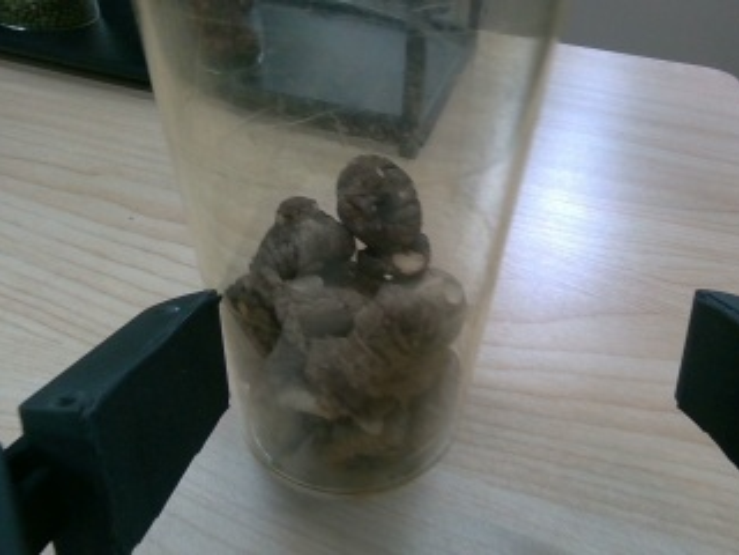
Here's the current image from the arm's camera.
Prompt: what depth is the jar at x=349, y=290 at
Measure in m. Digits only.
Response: 0.087

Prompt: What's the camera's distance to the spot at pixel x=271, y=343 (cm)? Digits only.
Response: 9.8

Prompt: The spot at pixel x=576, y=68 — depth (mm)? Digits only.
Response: 380

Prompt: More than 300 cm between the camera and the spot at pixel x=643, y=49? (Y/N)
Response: N.

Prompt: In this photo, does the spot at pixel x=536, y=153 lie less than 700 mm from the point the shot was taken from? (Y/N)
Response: Y.

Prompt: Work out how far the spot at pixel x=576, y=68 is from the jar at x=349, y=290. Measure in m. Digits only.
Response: 0.375

